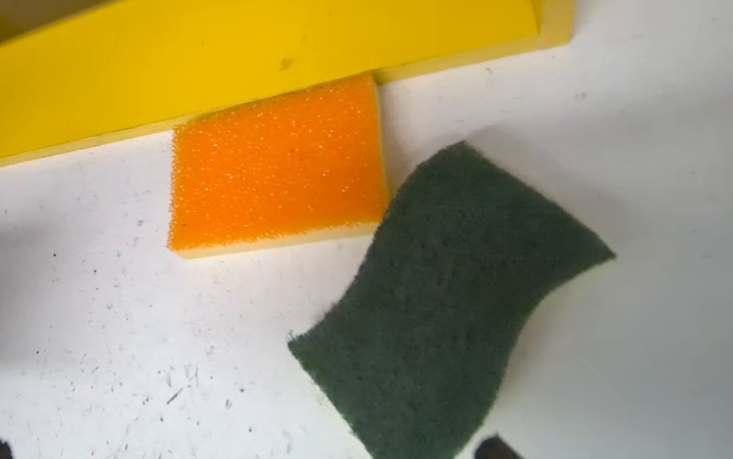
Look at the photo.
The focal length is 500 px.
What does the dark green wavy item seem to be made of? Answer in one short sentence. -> It seems to be made of rough, matted synthetic fibres.
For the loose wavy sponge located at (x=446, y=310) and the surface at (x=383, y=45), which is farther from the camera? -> The surface at (x=383, y=45)
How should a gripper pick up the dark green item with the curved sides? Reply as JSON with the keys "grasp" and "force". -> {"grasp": "close the jaws across its narrower middle, on the two curved sides", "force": "gentle but firm, since it looks soft and may bend"}
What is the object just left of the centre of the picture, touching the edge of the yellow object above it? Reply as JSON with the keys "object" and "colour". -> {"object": "sponge", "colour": "orange on top with a pale yellow side"}
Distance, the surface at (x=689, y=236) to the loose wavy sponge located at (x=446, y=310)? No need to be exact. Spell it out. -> Nine centimetres
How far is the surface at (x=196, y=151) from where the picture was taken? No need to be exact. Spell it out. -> Twenty-six centimetres
